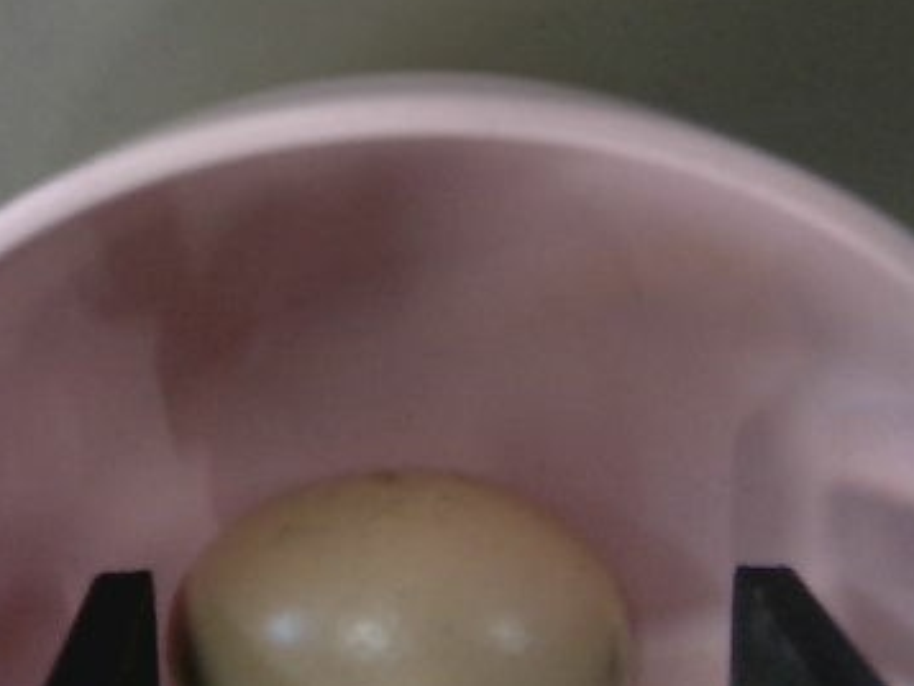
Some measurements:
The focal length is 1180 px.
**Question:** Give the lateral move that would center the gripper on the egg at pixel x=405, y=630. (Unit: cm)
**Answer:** 0.6cm left.

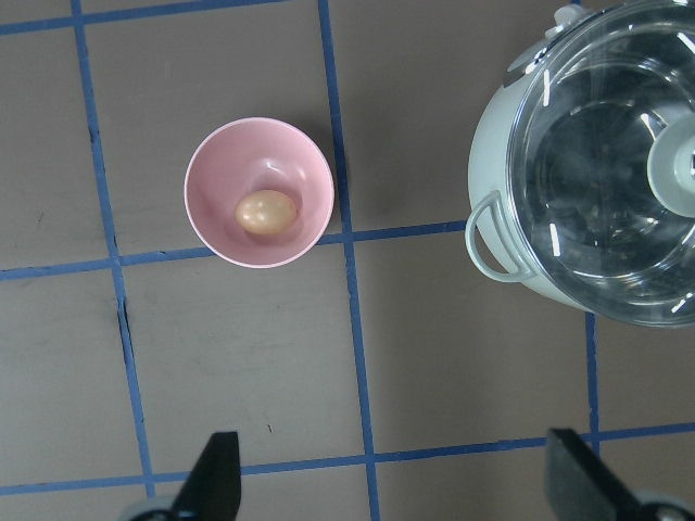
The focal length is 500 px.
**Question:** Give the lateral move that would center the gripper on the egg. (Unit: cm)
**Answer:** 9.1cm left.

